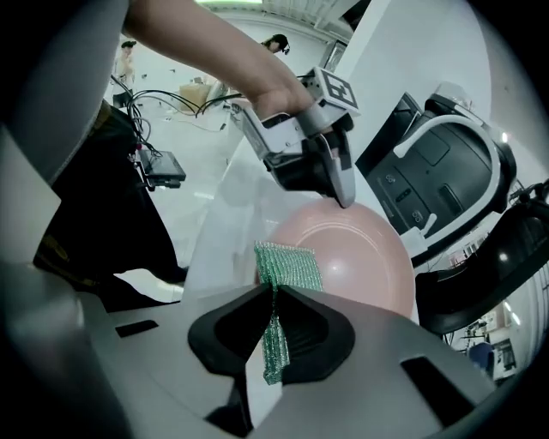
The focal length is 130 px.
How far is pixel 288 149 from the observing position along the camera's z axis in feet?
0.455

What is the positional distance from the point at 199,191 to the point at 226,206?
116.4 cm

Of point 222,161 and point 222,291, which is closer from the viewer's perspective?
point 222,291

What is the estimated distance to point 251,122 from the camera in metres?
0.116

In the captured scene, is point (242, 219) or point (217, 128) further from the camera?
point (217, 128)

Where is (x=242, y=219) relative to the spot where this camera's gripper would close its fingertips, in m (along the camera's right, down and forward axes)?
(-0.049, -0.057, 0.118)

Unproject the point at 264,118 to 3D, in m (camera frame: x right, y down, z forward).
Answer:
(-0.011, -0.120, 0.126)

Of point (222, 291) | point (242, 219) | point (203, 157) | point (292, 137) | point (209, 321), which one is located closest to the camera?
point (209, 321)

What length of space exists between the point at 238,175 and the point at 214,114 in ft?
10.085

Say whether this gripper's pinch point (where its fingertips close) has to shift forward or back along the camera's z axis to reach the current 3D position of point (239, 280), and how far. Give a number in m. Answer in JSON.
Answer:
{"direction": "forward", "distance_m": 0.066}

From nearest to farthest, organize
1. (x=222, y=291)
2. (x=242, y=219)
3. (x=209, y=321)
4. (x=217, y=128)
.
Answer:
(x=209, y=321)
(x=222, y=291)
(x=242, y=219)
(x=217, y=128)

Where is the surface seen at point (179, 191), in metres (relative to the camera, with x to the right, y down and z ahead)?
(-0.918, -0.299, 1.082)

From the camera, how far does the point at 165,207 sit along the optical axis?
96.1cm

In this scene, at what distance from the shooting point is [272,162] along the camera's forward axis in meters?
0.173

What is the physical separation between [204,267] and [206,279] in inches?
0.62

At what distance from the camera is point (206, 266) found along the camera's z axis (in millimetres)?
166

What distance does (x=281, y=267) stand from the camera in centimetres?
12.6

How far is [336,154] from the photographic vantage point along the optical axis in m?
0.144

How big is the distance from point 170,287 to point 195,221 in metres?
0.552

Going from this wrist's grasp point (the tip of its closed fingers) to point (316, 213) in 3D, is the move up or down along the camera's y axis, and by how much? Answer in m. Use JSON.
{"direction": "up", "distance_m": 0.065}

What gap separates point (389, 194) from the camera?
511mm

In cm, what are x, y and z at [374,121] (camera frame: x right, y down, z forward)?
(42.4, -42.7, 38.1)

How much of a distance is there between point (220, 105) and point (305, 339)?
402.3 centimetres

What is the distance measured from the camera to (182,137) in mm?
1515

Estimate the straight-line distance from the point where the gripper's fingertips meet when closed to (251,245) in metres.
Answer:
0.105

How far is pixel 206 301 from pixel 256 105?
19.6 cm

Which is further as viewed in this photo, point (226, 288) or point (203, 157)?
point (203, 157)
